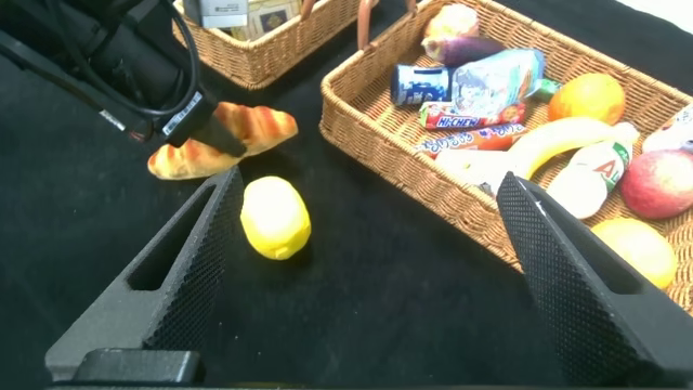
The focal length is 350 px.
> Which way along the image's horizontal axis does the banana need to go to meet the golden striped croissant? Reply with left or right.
Left.
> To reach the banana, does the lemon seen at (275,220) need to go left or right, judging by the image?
Right.
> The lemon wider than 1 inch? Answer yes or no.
Yes.
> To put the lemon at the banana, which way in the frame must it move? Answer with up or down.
Up.
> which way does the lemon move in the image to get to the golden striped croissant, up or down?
Up.
